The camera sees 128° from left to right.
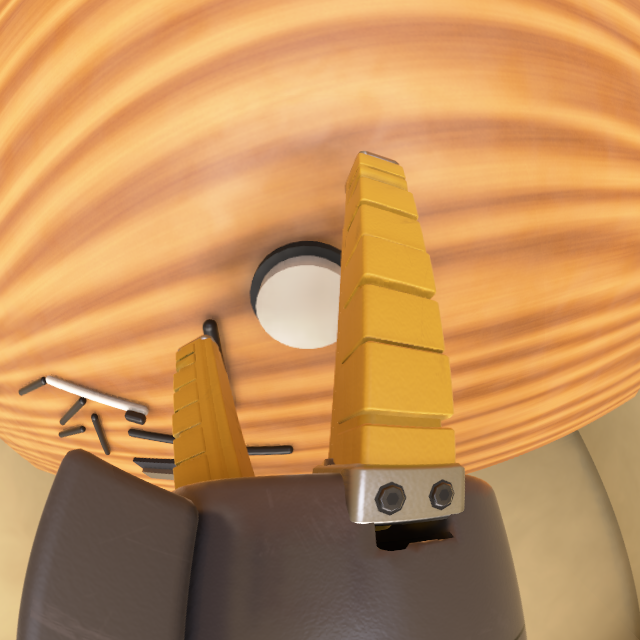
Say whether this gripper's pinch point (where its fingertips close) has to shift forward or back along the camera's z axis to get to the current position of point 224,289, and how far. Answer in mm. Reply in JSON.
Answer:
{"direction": "forward", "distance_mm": 38}

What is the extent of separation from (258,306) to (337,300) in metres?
0.05

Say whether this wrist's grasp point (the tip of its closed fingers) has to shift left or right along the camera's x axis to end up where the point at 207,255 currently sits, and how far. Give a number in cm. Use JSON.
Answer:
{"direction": "left", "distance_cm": 7.0}

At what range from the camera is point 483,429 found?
1.016 feet

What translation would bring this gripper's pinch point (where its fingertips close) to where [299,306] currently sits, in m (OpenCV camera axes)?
(-0.012, -0.005, 0.018)

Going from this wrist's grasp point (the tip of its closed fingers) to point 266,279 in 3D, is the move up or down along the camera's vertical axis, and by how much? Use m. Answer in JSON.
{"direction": "up", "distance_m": 0.021}

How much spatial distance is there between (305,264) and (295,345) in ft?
0.18

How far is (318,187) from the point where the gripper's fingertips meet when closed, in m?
0.07

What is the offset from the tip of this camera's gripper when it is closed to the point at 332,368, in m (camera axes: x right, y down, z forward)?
(0.009, 0.041, 0.085)

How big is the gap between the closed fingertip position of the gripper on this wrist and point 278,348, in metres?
0.08

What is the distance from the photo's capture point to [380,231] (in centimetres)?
6.3

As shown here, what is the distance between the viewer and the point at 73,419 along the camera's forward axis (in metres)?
0.30

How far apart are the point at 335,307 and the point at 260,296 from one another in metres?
0.04

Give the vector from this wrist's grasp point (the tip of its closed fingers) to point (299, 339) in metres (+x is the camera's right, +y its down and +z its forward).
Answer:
(-0.014, 0.014, 0.034)

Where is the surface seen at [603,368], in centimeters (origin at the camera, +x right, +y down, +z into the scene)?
(39.8, 6.8, 25.8)

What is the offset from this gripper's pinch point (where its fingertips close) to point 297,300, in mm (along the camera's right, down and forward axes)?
(-13, -9, 15)

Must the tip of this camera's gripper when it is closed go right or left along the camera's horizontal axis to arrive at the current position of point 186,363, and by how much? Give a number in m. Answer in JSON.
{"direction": "left", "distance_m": 0.065}

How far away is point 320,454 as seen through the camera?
322mm

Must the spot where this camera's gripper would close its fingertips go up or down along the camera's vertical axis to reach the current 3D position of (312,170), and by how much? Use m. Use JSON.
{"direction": "up", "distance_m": 0.076}

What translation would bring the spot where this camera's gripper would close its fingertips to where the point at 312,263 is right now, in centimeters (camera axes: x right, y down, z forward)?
(-0.5, -2.8, 1.0)
